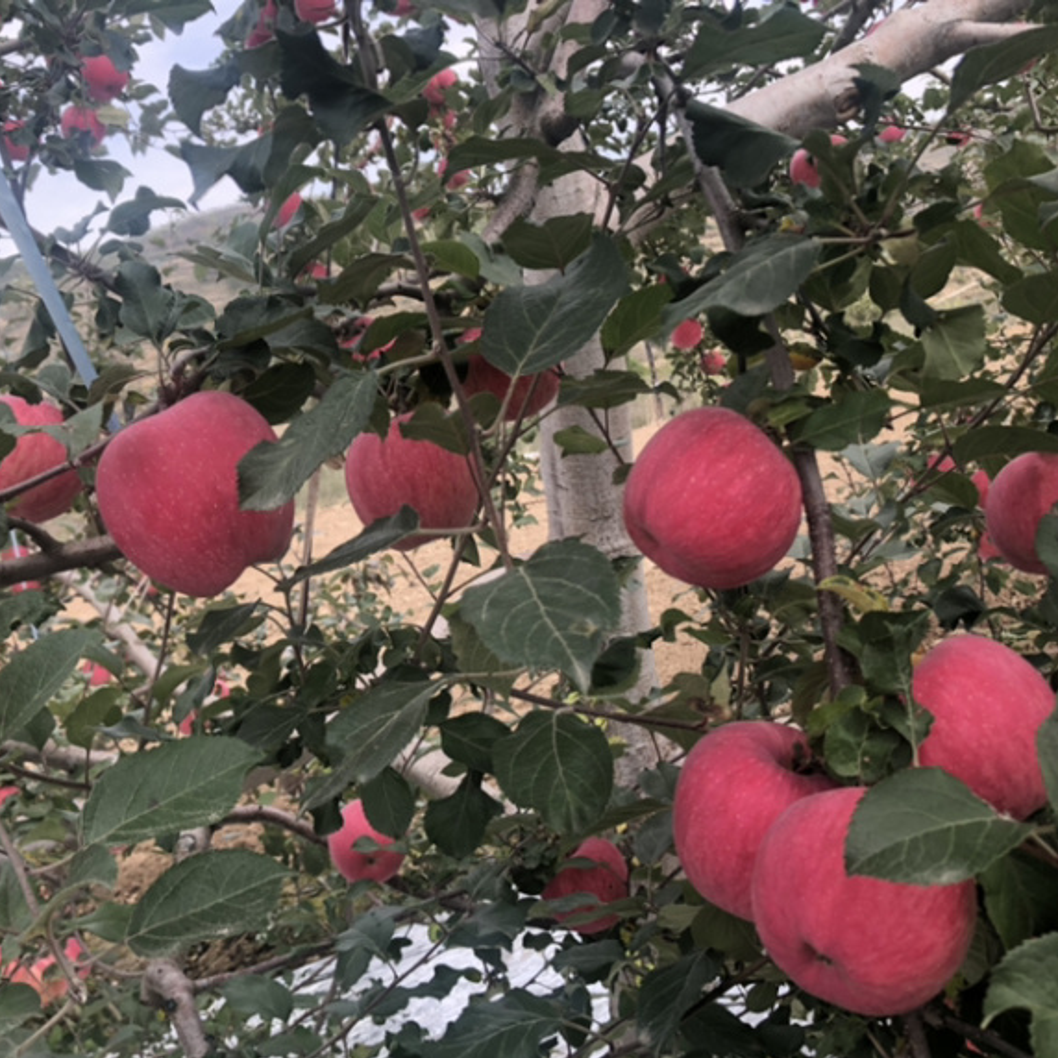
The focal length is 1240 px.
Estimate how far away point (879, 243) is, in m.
0.557
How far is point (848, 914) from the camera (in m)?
0.460
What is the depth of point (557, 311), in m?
0.527
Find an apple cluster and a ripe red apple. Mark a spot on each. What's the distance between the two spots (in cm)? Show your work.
Apple cluster: pixel (807, 820), depth ~ 47.6 cm
Ripe red apple: pixel (853, 916), depth ~ 46.0 cm
Difference across the image ~ 3.4 cm
Depth difference = 47.6 - 46.0 = 1.6 cm
Straight-line distance = sqrt(difference across the image**2 + depth difference**2) = sqrt(3.4**2 + 1.6**2) = 3.8 cm
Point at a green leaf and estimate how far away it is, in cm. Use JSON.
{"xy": [927, 831], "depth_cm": 41.7}
